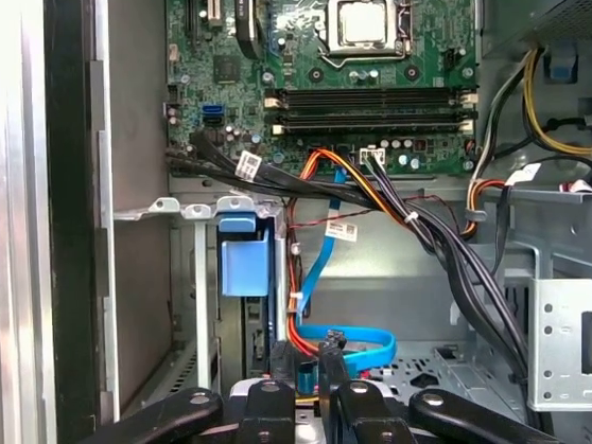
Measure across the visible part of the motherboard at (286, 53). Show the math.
Physical size: about 24.2 cm
Edge pixels: (168, 53), (476, 55)
Size in pixels = sqrt((476 - 168)^2 + (55 - 53)^2) = 308 px
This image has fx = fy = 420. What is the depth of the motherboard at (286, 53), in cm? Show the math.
Depth = focal length * physical size / size in pixels = 420 * 24.2 / 308 = 33.0 cm
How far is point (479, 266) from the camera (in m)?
0.254
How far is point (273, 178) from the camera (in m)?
0.269
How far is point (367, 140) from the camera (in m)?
0.326
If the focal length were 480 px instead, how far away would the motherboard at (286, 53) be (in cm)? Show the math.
Depth = focal length * physical size / size in pixels = 480 * 24.2 / 308 = 37.7 cm
